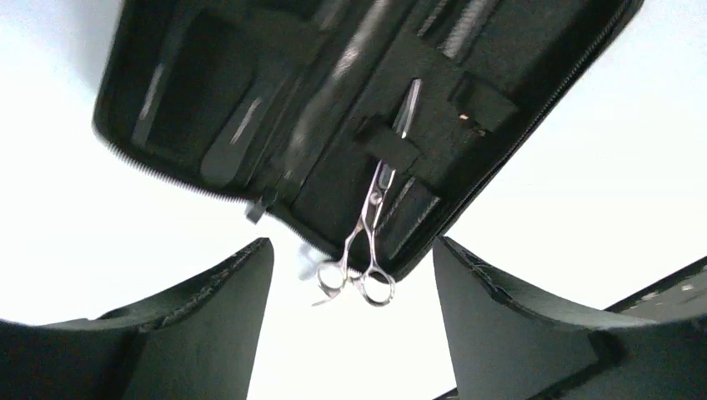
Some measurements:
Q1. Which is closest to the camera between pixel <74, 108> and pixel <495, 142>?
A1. pixel <495, 142>

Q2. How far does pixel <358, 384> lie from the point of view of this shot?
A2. 31.4 cm

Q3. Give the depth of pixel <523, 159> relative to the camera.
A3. 21.3 cm

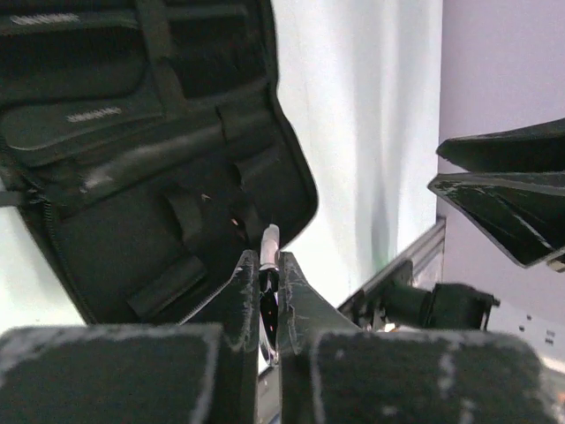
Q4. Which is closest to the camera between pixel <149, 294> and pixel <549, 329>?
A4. pixel <149, 294>

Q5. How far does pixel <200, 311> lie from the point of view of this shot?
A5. 8.7 cm

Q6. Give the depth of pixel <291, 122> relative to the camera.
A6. 37.2 cm

